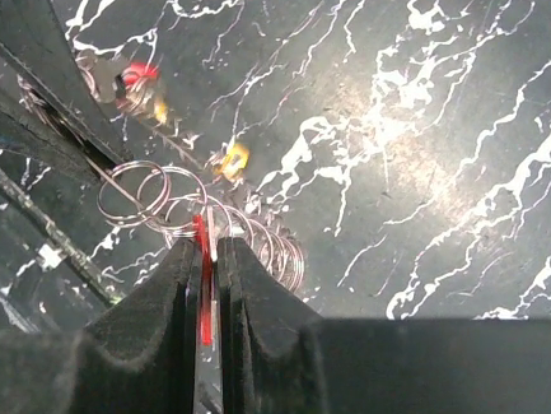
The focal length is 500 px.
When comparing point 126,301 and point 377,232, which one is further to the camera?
point 377,232

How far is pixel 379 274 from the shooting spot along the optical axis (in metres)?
0.393

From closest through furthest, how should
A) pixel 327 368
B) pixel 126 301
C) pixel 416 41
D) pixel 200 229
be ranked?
pixel 327 368
pixel 126 301
pixel 200 229
pixel 416 41

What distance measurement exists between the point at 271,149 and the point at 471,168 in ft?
0.481

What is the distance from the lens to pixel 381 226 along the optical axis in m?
0.388

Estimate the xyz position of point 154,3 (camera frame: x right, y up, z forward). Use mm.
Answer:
(-95, 161, 380)

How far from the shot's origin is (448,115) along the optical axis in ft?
1.236

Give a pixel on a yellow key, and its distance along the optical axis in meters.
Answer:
[236,159], 0.386 meters

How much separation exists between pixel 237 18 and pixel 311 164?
0.415 ft

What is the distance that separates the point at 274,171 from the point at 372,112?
0.085m

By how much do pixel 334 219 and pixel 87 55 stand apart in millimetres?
237

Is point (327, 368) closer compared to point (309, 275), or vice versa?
point (327, 368)

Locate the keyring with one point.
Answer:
(160, 200)

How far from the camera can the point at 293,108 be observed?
15.08 inches

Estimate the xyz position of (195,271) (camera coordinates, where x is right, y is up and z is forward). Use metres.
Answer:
(-0.019, -0.015, 0.118)

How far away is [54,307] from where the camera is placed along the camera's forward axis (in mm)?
416

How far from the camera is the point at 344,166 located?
0.385m

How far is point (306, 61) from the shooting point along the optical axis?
1.242 ft

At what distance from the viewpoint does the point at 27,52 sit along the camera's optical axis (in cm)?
10.9

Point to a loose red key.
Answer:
(139,71)
